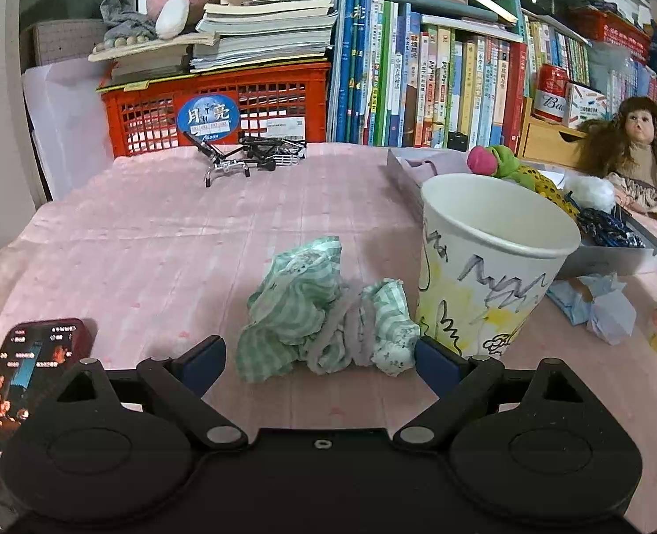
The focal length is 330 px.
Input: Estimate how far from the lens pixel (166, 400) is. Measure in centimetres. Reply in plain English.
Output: It's 6.9 cm away.
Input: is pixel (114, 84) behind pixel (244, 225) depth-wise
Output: Yes.
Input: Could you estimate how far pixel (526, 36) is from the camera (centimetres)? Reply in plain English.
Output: Looks like 44.0 cm.
